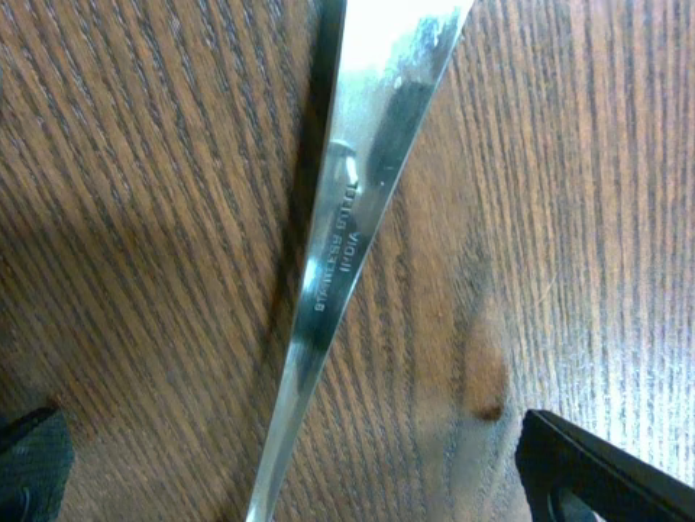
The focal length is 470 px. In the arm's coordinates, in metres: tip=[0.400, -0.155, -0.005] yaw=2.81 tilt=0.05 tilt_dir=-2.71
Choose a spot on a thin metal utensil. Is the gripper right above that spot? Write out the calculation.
Thin metal utensil: at (400, 36)
Spot straight below the gripper: (286, 420)
Error right in the picture ≈ 0.017 m
Error up in the picture ≈ 0.073 m
Picture right, in the arm's axes = (cos(yaw), sin(yaw)) = (cos(2.81), sin(2.81)) = (-0.946, 0.326)
Picture up, in the arm's axes = (-sin(yaw), cos(yaw)) = (-0.326, -0.946)
Move = error right · picture right + error up · picture up = 0.017 · (-0.946, 0.326) + 0.073 · (-0.326, -0.946) = (-0.040, -0.064) m
Target = tip + move = (0.400, -0.155) + (-0.040, -0.064) = (0.360, -0.219) m
Length of the move = √((-0.040)² + (-0.064)²) = 0.075 m
Lined up (within 0.02 m)? 0.075 ≥ 0.02, so no
